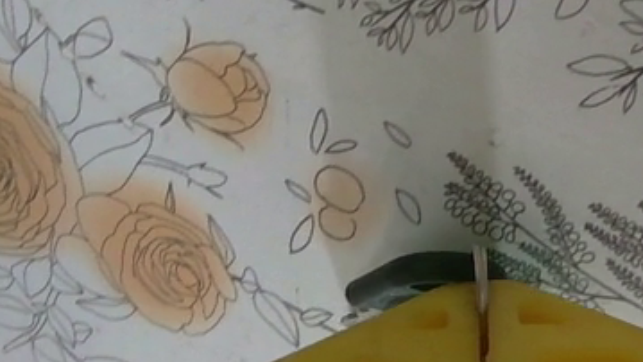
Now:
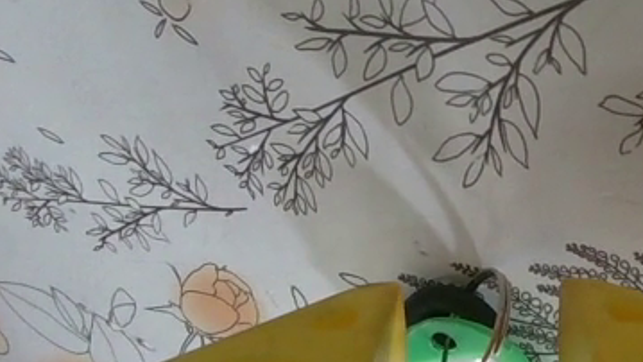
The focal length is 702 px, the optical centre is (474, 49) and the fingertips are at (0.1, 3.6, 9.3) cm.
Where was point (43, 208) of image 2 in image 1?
out of view
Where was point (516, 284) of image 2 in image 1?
[566, 212]
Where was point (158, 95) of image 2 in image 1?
out of view
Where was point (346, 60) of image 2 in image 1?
out of view
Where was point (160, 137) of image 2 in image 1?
out of view
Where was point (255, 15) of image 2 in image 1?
out of view
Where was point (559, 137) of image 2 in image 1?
out of view
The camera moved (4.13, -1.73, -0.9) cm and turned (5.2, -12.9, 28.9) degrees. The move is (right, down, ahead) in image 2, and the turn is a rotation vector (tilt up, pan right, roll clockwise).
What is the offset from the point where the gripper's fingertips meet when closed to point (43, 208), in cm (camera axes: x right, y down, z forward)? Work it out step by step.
Same point in image 1: out of view, so can't triangulate
Estimated depth ≈ 13.6 cm
Right of the camera ≈ -8.5 cm
Down from the camera ≈ 3.1 cm
Offset = (right, down, depth) - fingertips = (-8.5, 3.1, 13.6) - (0.1, 3.6, 9.3) = (-8.6, -0.5, 4.3) cm
Between the fingers? no
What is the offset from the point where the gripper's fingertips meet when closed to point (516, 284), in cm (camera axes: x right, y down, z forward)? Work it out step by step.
Same point in image 1: (566, 212)
Lens distortion: small
With the camera's turn undone = (566, 212) rotated by (-5.2, 12.9, -28.9) degrees = (825, 179)
Parallax in x = 825 - 516 = 309 px
Pixels from centre = 825 - 474 = 351 px
Depth = (focal length * move right - pixels from centre * move ahead) / parallax = (702 * 4.13 - 351 * (-0.9)) / 309 = (2899.26 - (-315.9)) / 309 = 3215.16 / 309 = 10.4 cm
Right of the camera = (x - centre x) * depth / focal length = (516 - 474) * 10.4 / 702 = 0.6 cm
Down from the camera = (y - centre y) * depth / focal length = (284 - 49) * 10.4 / 702 = 3.5 cm
Offset = (right, down, depth) - fingertips = (0.6, 3.5, 10.4) - (0.1, 3.6, 9.3) = (0.5, -0.1, 1.1) cm
Between the fingers? maybe
